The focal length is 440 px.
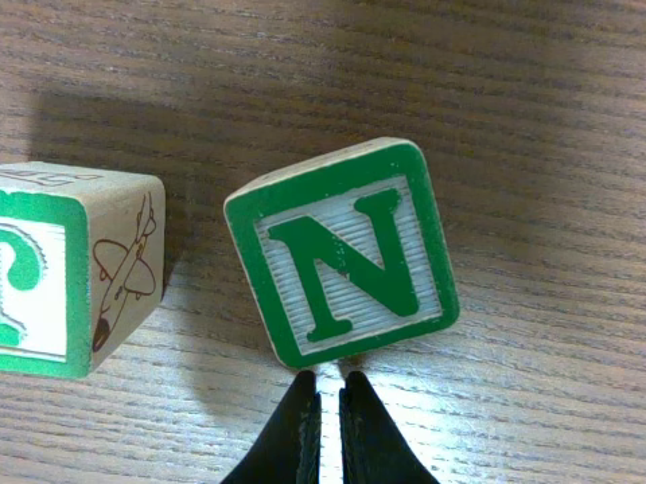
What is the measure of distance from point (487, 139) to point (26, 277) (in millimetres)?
87

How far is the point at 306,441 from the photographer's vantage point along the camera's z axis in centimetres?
8.0

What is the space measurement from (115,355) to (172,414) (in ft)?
0.067

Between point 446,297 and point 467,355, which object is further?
point 467,355

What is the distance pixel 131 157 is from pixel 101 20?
0.027m

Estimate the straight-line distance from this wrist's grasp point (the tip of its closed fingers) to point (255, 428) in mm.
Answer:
24

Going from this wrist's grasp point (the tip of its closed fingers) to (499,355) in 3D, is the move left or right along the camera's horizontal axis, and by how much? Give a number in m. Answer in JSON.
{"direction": "right", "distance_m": 0.042}

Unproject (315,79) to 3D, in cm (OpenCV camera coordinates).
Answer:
(-0.1, -3.3, 8.8)

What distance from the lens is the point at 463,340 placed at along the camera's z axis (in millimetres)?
101

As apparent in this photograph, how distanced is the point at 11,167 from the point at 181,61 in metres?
0.038

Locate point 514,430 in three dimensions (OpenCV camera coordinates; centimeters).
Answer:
(4.7, 4.6, 10.6)

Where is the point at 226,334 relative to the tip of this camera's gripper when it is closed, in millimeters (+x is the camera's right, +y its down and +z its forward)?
(-22, -13, 7)

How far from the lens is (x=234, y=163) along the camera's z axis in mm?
93

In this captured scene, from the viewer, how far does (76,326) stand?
0.227ft

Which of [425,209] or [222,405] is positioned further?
[222,405]

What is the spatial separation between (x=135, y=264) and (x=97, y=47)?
0.045 m

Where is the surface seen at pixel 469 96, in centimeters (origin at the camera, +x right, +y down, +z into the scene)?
(3.0, -3.0, 8.8)

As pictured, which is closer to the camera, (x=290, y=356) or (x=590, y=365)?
(x=290, y=356)

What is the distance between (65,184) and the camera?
0.072m

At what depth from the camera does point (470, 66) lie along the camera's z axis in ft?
0.286

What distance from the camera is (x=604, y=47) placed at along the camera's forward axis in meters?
0.085

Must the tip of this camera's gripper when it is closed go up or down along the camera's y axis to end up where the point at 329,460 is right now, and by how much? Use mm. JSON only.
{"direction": "down", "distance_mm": 21}

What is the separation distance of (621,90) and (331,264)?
71mm

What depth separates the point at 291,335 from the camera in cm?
6.8

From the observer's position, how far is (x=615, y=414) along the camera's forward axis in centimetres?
10.4
